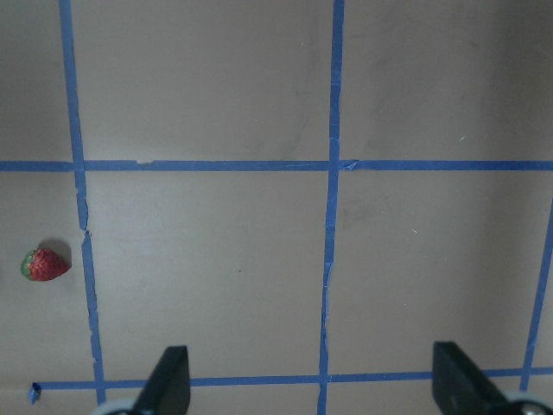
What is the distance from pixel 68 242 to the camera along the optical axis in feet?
1.282

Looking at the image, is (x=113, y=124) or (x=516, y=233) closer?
(x=113, y=124)

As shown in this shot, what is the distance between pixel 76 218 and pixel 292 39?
10.39 inches

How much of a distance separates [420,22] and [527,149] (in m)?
0.164

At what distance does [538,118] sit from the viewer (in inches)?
15.31

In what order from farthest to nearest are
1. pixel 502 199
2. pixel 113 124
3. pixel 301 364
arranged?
pixel 301 364
pixel 502 199
pixel 113 124

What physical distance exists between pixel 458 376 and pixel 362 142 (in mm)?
287

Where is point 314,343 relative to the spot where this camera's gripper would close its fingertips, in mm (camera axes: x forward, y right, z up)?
(272, 27, -87)

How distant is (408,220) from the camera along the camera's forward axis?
1.332ft

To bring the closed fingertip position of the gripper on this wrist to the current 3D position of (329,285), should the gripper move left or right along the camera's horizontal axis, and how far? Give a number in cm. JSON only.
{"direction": "right", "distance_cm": 4.2}

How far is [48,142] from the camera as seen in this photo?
1.209 ft

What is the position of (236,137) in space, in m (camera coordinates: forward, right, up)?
(0.378, -0.039, 0.067)

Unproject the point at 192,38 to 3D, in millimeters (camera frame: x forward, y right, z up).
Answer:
(356, -76, 151)

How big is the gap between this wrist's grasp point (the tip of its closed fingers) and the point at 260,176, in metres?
0.245

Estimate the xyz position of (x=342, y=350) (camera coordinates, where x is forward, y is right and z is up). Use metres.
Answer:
(0.436, 0.070, -0.154)

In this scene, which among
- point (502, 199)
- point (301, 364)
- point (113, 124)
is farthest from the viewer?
point (301, 364)

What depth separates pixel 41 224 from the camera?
38.5 cm

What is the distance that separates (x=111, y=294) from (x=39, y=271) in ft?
0.230

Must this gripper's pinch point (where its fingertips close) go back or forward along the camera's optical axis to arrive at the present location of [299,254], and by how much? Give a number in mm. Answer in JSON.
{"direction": "forward", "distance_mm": 247}

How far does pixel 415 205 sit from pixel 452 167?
0.051 meters

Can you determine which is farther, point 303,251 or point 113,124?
point 303,251

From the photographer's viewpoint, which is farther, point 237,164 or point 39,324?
point 39,324

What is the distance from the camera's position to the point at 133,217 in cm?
38.9

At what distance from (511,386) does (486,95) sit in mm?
330

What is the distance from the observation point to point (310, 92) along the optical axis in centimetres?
37.2

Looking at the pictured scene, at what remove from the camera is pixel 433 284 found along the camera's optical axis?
42.4 centimetres

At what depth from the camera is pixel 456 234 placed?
0.412m
